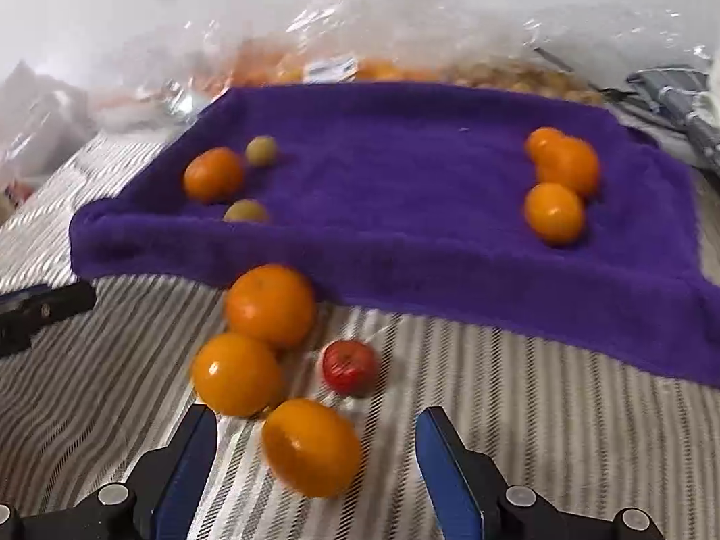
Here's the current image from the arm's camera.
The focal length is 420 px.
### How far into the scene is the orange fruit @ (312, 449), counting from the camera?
4.9 in

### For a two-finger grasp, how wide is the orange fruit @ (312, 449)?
1.4 in

